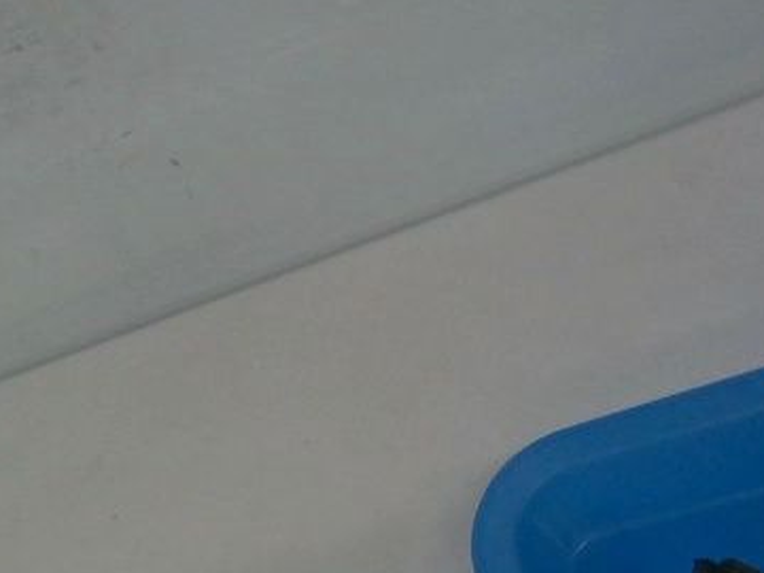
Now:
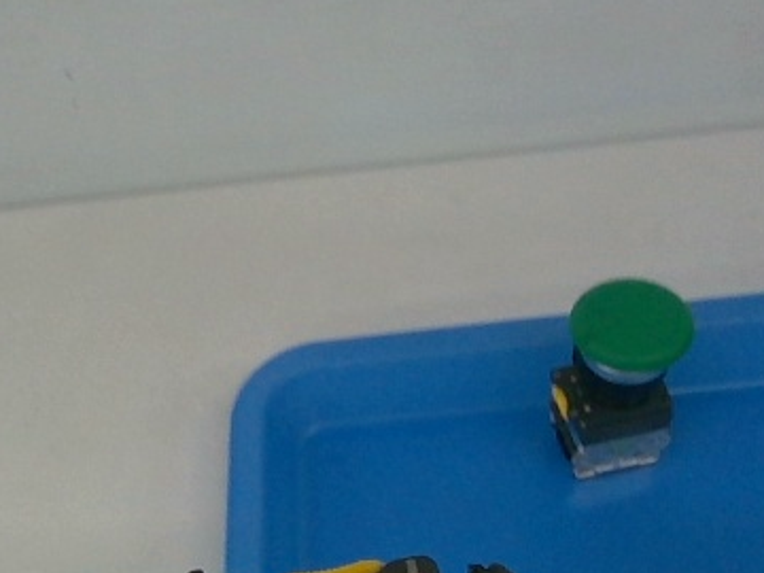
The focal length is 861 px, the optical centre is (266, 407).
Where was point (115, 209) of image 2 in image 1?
[262, 297]
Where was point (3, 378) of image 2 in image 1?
[179, 534]
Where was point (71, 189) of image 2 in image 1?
[208, 286]
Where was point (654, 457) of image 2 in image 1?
out of view
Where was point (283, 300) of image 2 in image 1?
[492, 367]
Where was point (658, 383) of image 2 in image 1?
out of view
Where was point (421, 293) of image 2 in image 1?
[677, 319]
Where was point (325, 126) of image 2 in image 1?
[488, 135]
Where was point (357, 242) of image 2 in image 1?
[568, 270]
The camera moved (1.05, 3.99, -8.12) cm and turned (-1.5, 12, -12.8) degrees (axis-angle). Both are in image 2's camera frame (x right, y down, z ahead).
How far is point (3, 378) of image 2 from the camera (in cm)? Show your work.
Match in image 1: (179, 534)
Lens distortion: small
With the camera's turn undone = (179, 534) rotated by (1.5, -12, 12.8) degrees = (-33, 473)
Parallax in y = 473 − 378 = 95 px
Pixels from centre = 473 − 407 = 66 px
Depth = (focal length × move down − pixels from centre × move ahead) / parallax = (861 × 3.99 − 66 × (-8.12)) / 95 = (3435.39 − (-535.92)) / 95 = 3971.31 / 95 = 41.8 cm
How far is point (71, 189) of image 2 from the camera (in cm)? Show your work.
Match in image 1: (208, 286)
Lens distortion: small
With the camera's turn undone = (208, 286) rotated by (1.5, -12, 12.8) degrees = (55, 228)
Parallax in y = 228 − 189 = 39 px
Pixels from centre = 228 − 407 = -179 px
Depth = (focal length × move down − pixels from centre × move ahead) / parallax = (861 × 3.99 − (-179) × (-8.12)) / 39 = (3435.39 − 1453.48) / 39 = 1981.91 / 39 = 50.8 cm
